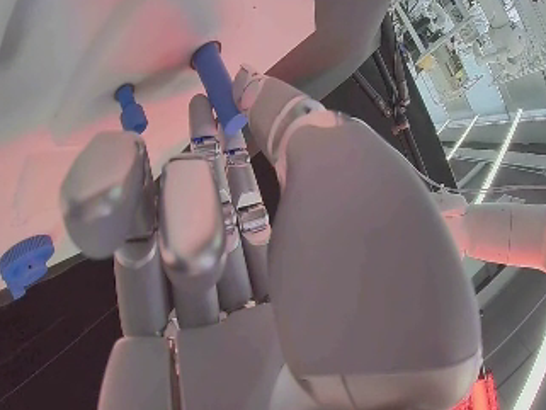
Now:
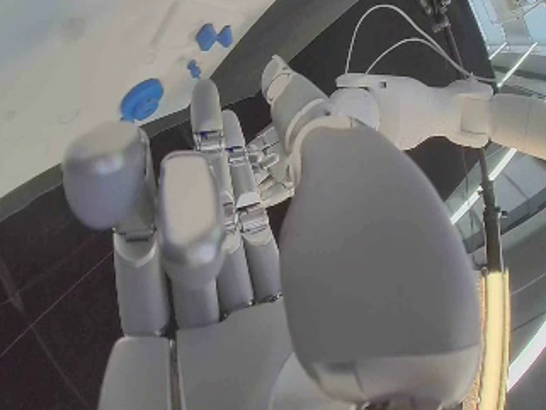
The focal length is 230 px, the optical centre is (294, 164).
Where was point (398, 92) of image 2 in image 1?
hidden
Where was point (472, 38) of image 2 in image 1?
[423, 128]
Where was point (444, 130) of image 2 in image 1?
hidden
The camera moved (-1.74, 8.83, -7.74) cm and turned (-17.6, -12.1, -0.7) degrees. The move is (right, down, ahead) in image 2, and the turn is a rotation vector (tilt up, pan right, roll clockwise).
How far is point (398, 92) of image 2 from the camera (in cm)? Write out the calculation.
Same point in image 1: hidden, so can't triangulate
Estimated depth ≈ 34.1 cm
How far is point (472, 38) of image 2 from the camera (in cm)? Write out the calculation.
Same point in image 1: (423, 128)
Lens distortion: too large to triangulate
Estimated depth ≈ 107.3 cm
